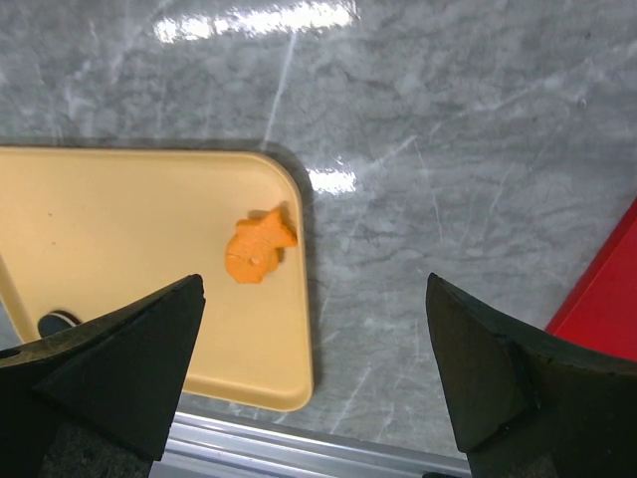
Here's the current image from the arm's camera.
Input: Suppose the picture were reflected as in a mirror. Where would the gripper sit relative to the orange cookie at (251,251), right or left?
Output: left
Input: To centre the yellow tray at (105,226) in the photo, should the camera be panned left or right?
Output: left
